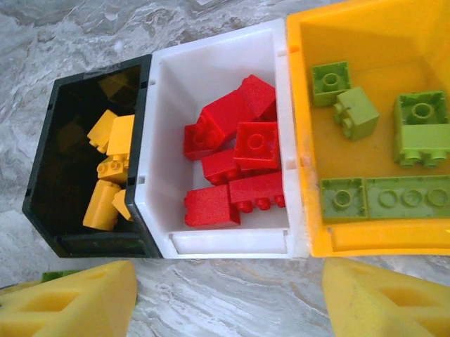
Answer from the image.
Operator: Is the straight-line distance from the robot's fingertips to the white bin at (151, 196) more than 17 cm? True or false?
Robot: false
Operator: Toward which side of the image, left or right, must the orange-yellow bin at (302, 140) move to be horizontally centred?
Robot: left
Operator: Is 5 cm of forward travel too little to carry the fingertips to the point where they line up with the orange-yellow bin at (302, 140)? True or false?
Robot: true
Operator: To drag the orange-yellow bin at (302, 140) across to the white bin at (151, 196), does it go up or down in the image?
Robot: down
